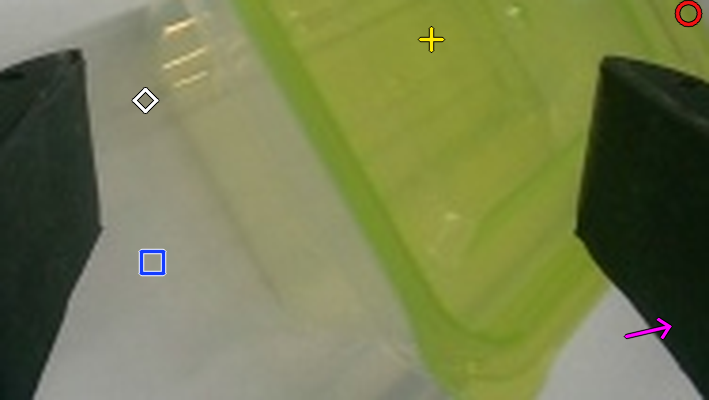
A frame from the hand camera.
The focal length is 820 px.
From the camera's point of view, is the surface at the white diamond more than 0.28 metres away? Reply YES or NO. NO
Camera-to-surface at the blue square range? About 0.159 metres
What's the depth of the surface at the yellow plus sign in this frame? About 0.228 metres
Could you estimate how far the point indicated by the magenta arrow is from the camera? About 0.094 metres
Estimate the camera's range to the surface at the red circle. About 0.229 metres
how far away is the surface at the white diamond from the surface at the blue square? About 0.035 metres
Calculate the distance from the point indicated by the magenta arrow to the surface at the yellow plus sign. About 0.147 metres
